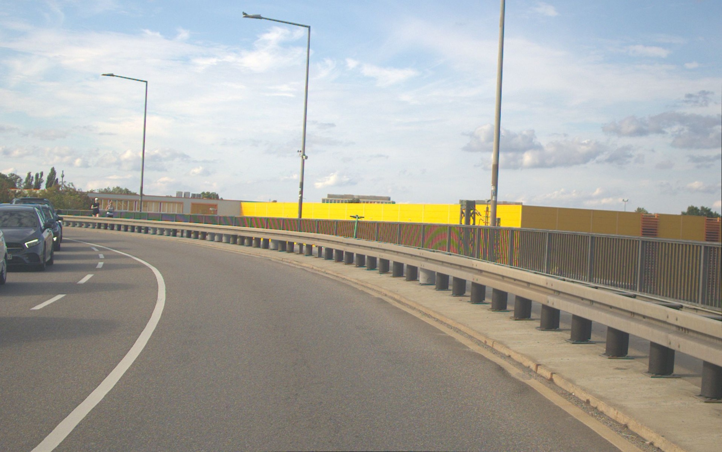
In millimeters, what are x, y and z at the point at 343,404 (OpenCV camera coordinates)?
(-120, 1400, 9920)

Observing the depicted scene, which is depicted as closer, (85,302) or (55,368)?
(55,368)

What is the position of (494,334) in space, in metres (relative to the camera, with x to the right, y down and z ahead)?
(1.54, 1.27, 14.62)

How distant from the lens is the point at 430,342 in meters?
14.4

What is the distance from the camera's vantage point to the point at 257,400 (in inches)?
393

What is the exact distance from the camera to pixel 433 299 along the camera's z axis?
777 inches

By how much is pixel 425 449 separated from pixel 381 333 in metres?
7.41

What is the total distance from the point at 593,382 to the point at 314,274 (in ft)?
55.9

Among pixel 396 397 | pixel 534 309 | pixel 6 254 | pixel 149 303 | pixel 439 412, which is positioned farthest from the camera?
pixel 6 254

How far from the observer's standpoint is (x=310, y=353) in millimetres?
13101

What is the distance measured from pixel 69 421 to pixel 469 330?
7.57m

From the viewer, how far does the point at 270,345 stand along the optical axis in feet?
45.2

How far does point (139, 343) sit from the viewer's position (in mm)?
14000

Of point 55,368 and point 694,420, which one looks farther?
point 55,368

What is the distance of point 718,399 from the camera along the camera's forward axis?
9.48 m

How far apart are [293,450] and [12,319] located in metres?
9.69

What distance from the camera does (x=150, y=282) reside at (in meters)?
24.7

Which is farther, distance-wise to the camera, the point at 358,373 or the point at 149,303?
the point at 149,303

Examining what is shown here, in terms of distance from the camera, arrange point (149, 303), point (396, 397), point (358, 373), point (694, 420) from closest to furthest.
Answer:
1. point (694, 420)
2. point (396, 397)
3. point (358, 373)
4. point (149, 303)

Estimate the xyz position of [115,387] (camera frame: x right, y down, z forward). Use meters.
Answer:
(-1.99, 1.35, 10.52)

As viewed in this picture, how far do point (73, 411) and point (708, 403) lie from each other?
466 centimetres

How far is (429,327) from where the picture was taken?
16.2 meters

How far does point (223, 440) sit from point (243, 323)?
806 cm
